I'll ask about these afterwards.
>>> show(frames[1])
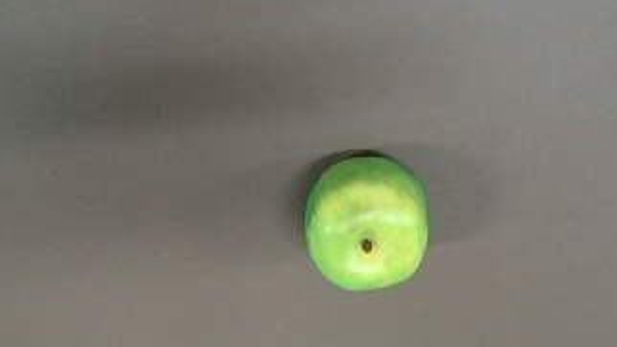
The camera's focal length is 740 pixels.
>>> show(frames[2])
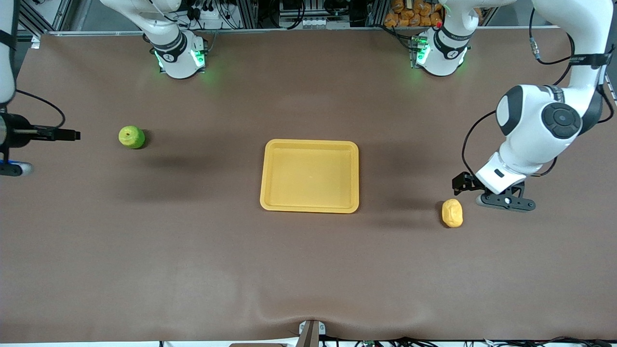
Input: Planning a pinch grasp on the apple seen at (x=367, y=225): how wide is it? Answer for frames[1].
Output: Close to 7.4 cm.
